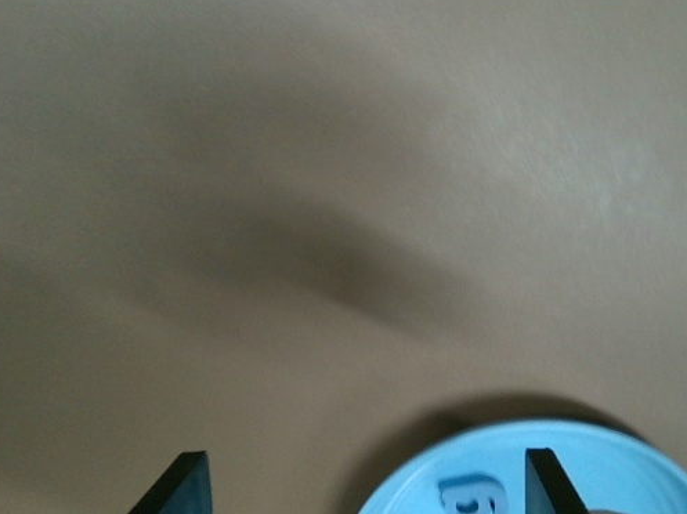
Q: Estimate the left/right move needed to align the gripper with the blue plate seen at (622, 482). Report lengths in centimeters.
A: right: 12.2
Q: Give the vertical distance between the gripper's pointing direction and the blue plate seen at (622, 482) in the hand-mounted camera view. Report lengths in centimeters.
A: down: 6.4
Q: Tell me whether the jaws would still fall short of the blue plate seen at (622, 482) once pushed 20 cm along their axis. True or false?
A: false
